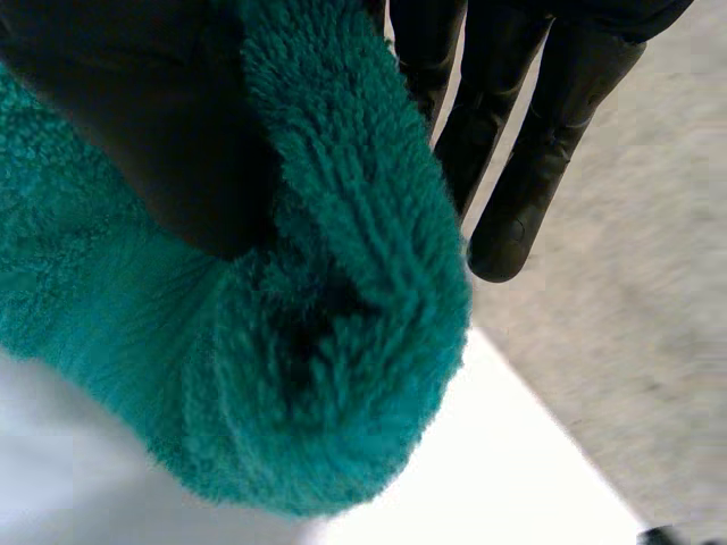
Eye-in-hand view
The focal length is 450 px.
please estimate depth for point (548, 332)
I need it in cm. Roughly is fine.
It's 53 cm away.

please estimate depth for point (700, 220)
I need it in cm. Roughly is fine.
It's 46 cm away.

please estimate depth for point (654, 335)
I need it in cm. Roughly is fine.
It's 48 cm away.

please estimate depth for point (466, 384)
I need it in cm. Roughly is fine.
It's 41 cm away.

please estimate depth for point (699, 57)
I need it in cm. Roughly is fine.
It's 46 cm away.

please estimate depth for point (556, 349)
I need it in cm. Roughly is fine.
It's 53 cm away.

